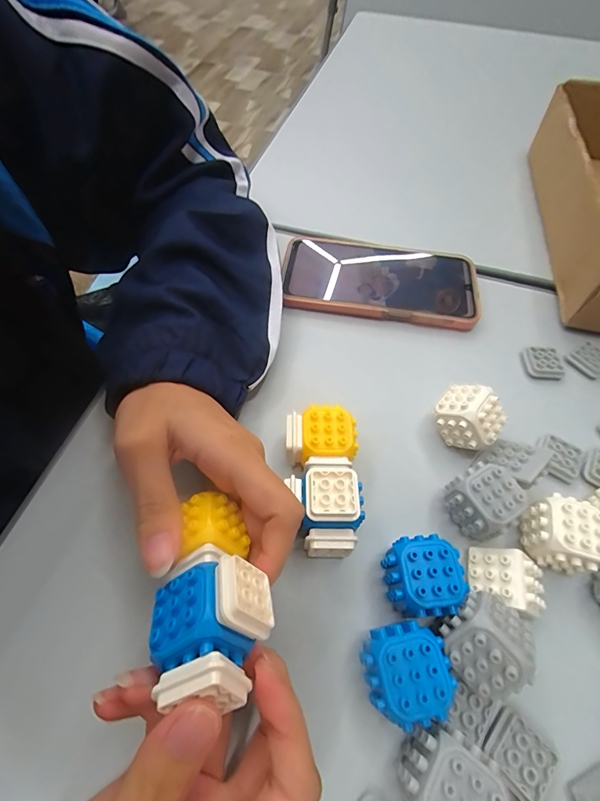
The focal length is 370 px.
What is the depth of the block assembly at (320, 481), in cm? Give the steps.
Edges: (315, 404), (330, 558)
Actual size parallel to the image plane: about 9.2 cm
Apparent size = sqrt((330 - 315)^2 + (558 - 404)^2) = 155 px
Distance from the camera = focal length * actual size / apparent size = 370 * 9.2 / 155 = 22.0 cm
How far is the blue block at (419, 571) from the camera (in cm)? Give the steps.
Edges: (383, 577), (465, 577)
Actual size parallel to the image plane: about 4.4 cm
Apparent size = 465 - 383 = 82 px
Distance from the camera = focal length * actual size / apparent size = 370 * 4.4 / 82 = 19.9 cm
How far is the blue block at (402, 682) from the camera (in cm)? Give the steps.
Edges: (394, 622), (427, 727)
Actual size parallel to the image plane: about 5.2 cm
Apparent size = sqrt((427 - 394)^2 + (727 - 622)^2) = 110 px
Distance from the camera = focal length * actual size / apparent size = 370 * 5.2 / 110 = 17.5 cm
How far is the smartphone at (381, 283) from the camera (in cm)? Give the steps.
Edges: (282, 270), (479, 296)
Actual size parallel to the image plane: about 17.5 cm
Apparent size = sqrt((479 - 282)^2 + (296 - 270)^2) = 199 px
Distance from the camera = focal length * actual size / apparent size = 370 * 17.5 / 199 = 32.5 cm
